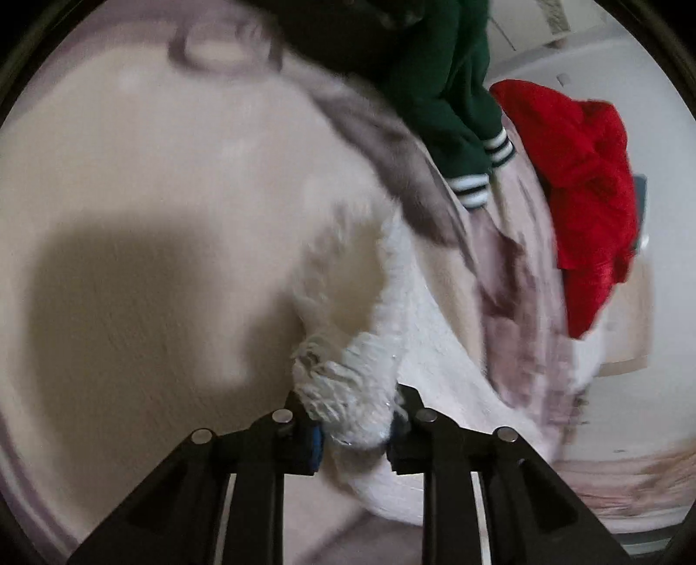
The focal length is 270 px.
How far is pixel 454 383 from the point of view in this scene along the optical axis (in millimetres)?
160

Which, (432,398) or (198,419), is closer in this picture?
(198,419)

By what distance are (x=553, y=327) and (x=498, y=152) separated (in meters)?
0.53

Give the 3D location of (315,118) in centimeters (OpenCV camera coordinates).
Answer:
(-2.0, -10.2, 12.6)

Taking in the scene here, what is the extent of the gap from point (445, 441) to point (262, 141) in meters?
0.14

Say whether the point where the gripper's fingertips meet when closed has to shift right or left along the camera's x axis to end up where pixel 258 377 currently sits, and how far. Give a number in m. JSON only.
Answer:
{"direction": "left", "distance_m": 0.039}

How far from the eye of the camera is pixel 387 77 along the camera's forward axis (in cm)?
16.6

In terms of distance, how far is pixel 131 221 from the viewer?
7.3 centimetres

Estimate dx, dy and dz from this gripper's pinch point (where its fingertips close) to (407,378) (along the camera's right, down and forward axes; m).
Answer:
(0.030, 0.009, 0.006)

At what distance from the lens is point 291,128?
0.12m

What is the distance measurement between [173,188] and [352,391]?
101 mm

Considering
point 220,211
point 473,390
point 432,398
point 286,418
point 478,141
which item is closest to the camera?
point 286,418

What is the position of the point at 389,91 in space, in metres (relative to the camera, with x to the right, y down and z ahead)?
(0.031, -0.172, 0.172)

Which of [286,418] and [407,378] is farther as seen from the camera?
[407,378]

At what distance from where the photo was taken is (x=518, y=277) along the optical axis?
0.930ft

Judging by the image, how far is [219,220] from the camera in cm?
9.5

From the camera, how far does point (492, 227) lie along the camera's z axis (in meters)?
0.25

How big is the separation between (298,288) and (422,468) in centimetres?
8.3

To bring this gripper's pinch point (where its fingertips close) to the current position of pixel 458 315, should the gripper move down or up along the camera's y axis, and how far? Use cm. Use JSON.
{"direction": "up", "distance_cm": 2.2}

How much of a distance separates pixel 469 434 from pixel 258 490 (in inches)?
2.39

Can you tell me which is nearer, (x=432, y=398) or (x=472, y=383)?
(x=432, y=398)

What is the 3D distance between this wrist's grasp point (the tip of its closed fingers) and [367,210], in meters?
0.08

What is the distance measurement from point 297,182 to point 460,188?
17.7 centimetres

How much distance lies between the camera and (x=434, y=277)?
161 mm

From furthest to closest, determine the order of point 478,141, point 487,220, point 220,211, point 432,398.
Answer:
point 487,220
point 478,141
point 432,398
point 220,211

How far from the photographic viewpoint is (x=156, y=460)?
0.07 meters

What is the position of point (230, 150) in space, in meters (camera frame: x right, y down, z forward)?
(-0.053, -0.064, 0.095)
